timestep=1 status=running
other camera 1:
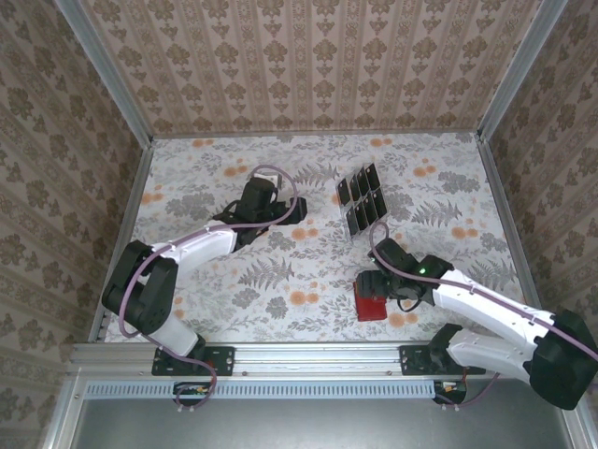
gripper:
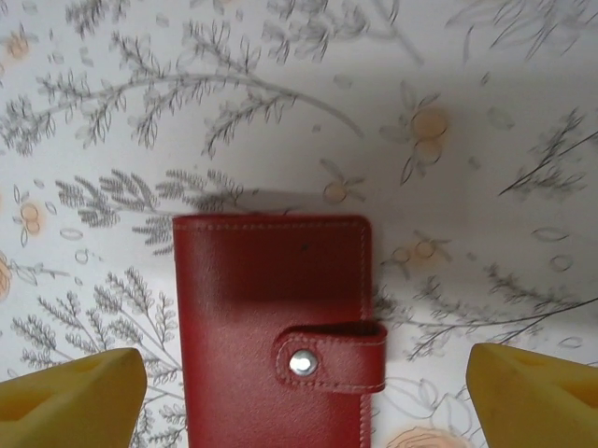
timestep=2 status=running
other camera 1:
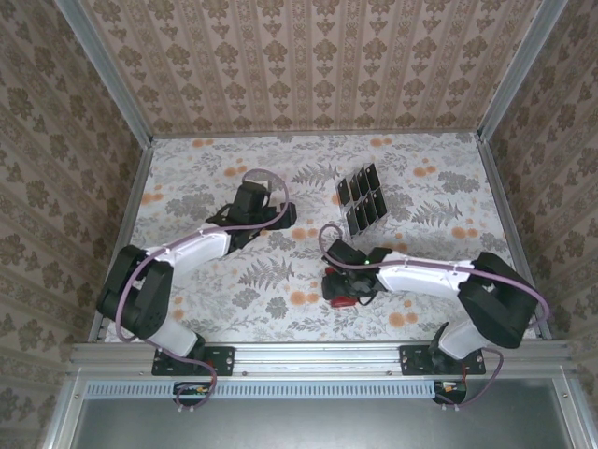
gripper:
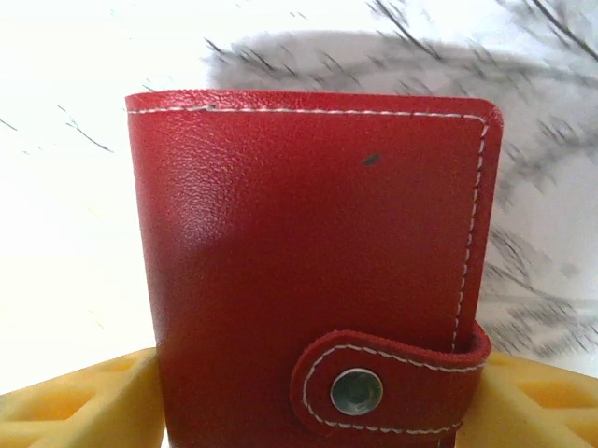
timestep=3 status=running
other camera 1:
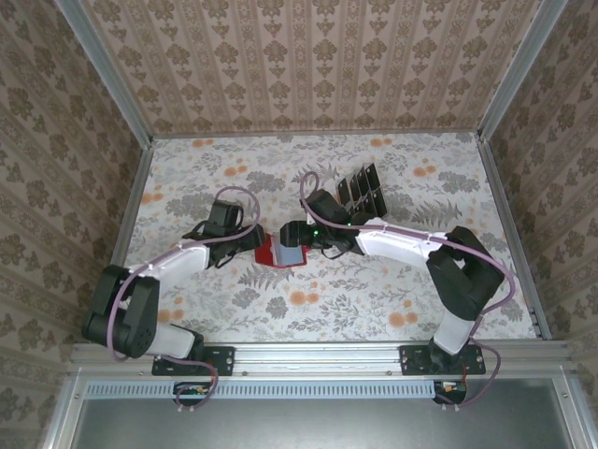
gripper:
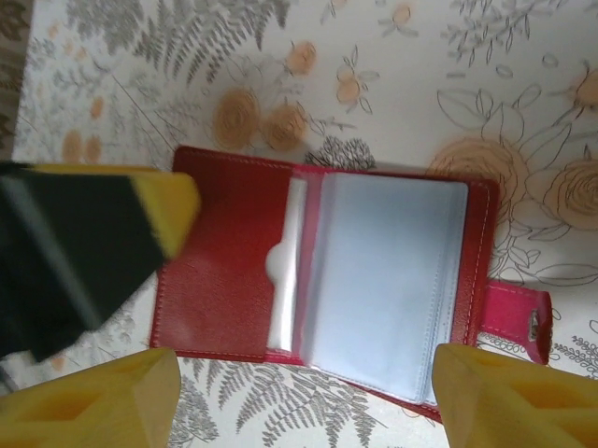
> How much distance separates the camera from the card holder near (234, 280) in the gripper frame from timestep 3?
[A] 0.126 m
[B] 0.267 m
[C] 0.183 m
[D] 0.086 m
C
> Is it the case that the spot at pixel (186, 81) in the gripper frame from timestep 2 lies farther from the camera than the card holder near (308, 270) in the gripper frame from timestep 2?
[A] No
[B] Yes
B
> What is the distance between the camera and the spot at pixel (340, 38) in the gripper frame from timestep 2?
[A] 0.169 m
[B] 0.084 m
B
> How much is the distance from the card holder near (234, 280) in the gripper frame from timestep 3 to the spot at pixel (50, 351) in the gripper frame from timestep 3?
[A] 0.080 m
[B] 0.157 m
A
